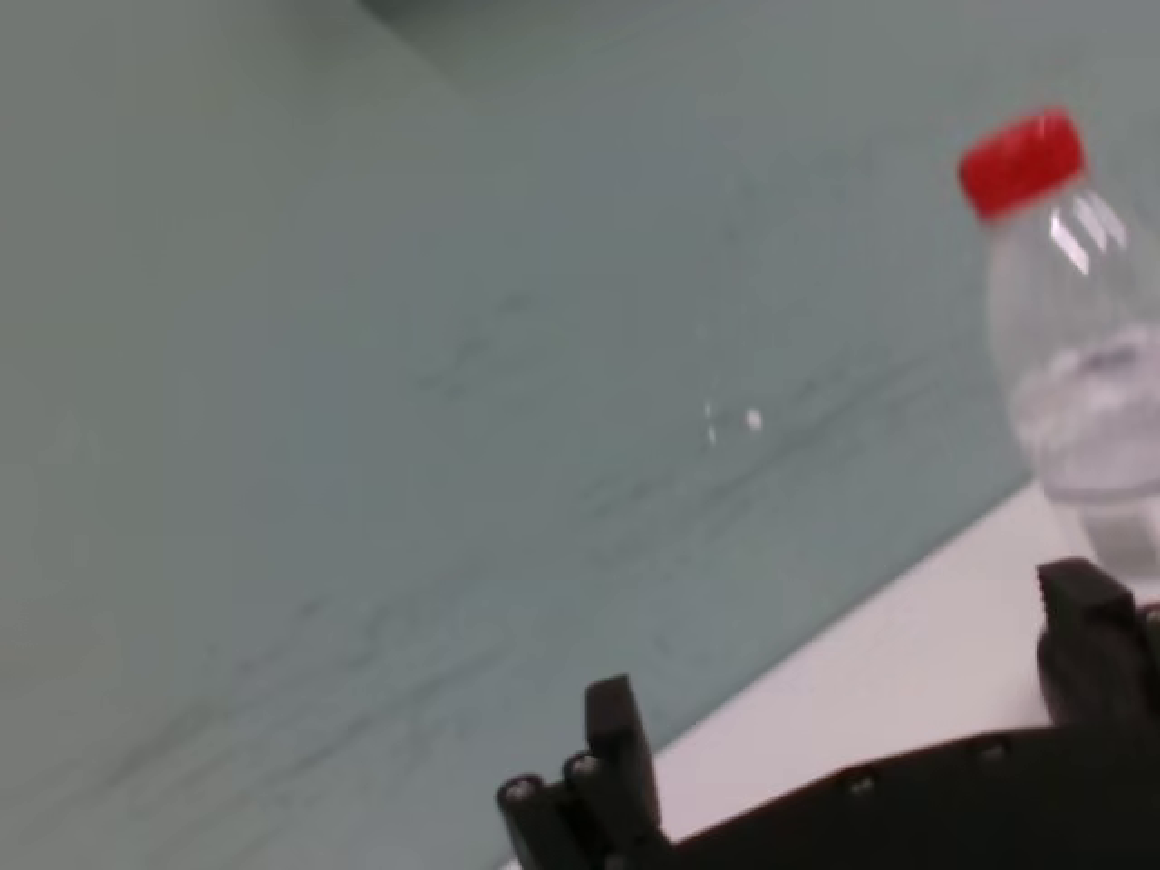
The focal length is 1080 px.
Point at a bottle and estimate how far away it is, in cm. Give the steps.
Location: (1073, 276)
Opposite edges: (1041, 113), (1127, 576)
Span in the image = √((1127 − 1041)² + (576 − 113)²) = 471 px
True span ≈ 13.4 cm
Depth = focal length × true span / span in the image = 1080 × 13.4 / 471 = 30.7 cm
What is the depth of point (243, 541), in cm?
51.0
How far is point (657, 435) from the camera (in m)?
0.58
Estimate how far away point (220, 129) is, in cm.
49.6
